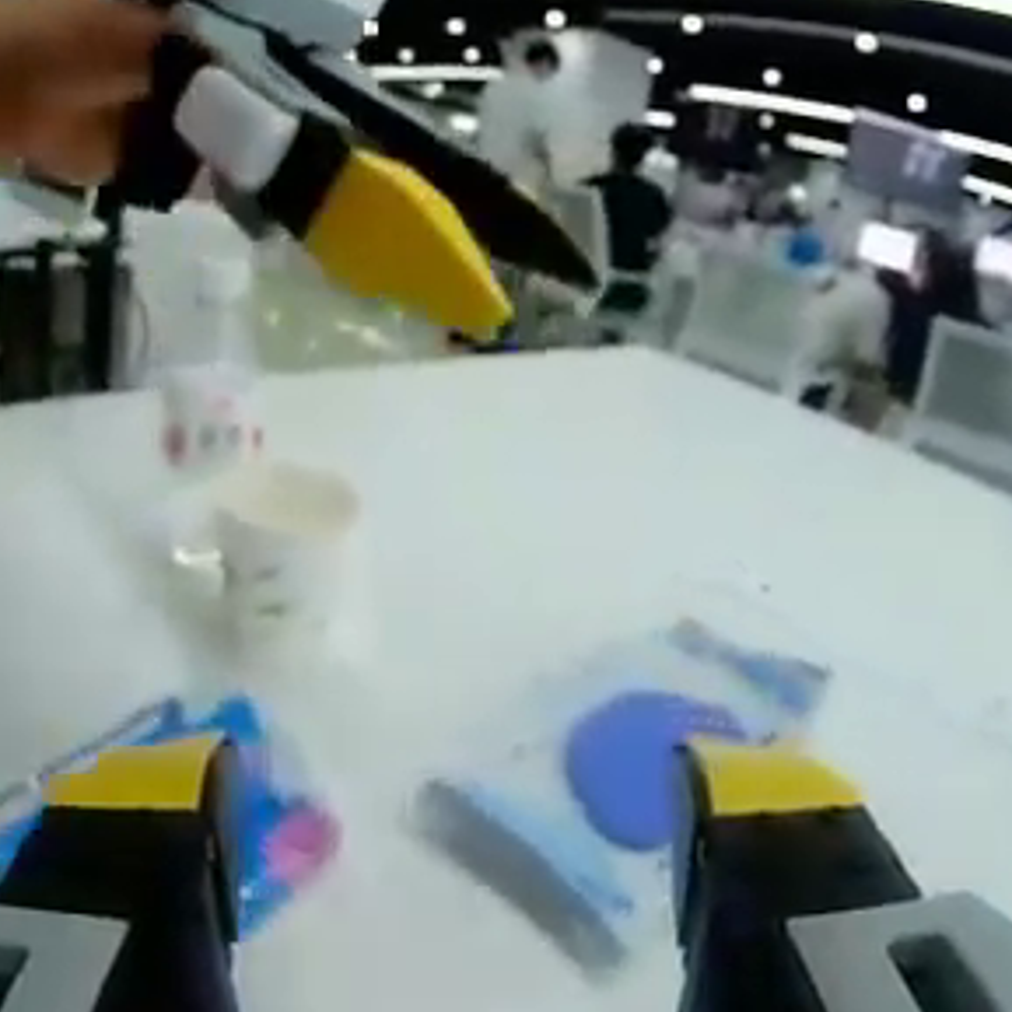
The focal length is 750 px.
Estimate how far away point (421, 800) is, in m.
0.279
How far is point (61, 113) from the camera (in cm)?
20.1
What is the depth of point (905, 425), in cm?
190.3
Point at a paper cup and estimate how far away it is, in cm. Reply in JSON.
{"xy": [281, 516], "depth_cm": 33.5}
